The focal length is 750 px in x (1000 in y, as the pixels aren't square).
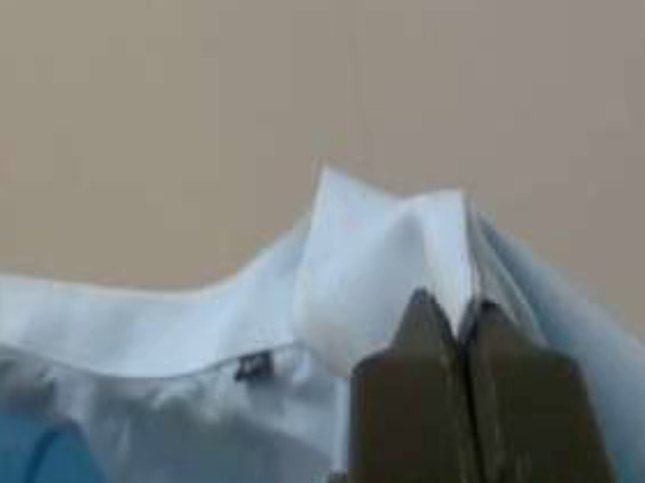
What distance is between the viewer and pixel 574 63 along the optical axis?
0.532 metres

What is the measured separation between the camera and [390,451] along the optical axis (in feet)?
0.338

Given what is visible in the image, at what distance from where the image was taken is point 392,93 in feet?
1.993

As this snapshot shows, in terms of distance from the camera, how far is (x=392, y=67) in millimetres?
602

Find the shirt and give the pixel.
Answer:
[109,431]

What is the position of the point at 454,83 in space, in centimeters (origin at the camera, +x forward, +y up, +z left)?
(58.0, 9.0, -10.3)

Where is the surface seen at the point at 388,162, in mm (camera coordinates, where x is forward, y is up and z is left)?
(624, 48, -56)

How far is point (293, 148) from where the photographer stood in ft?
2.183

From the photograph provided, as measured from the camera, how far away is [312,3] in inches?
24.50

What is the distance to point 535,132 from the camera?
558 mm

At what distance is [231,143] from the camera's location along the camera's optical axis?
69.7 centimetres
